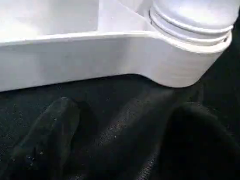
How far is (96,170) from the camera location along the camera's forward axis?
0.342 feet

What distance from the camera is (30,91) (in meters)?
0.13

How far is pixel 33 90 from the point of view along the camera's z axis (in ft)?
0.43

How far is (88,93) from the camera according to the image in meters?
0.14
